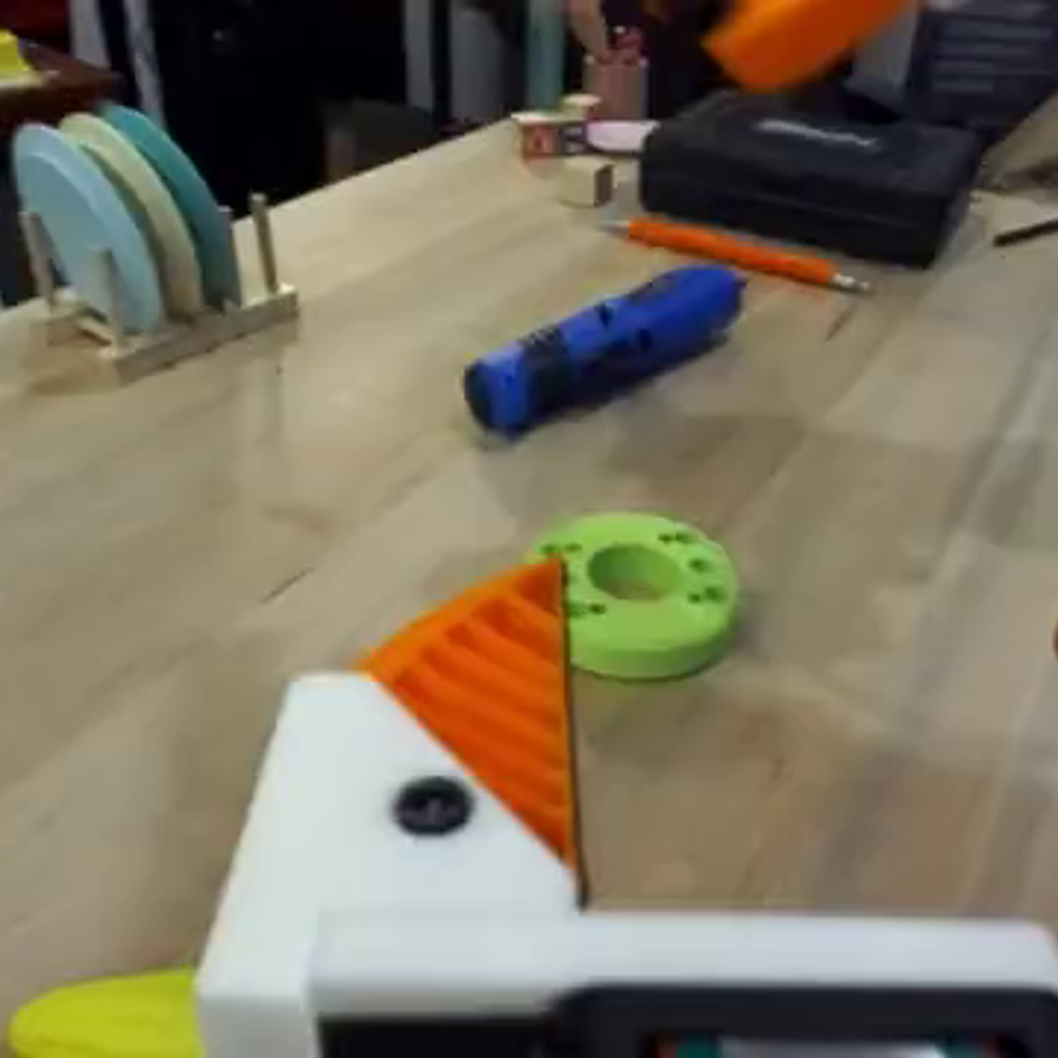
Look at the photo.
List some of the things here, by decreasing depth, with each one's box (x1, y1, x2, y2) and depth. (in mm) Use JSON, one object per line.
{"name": "small wooden block", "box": [561, 159, 614, 209], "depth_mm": 828}
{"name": "black plastic case", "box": [641, 91, 982, 267], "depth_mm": 771}
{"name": "orange pencil", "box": [608, 217, 870, 291], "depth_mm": 754}
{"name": "colored plate", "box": [100, 103, 241, 306], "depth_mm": 579}
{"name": "colored plate", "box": [12, 123, 165, 332], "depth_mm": 548}
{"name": "colored plate", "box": [59, 115, 206, 317], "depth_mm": 547}
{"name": "green round disc", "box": [532, 514, 741, 679], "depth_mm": 448}

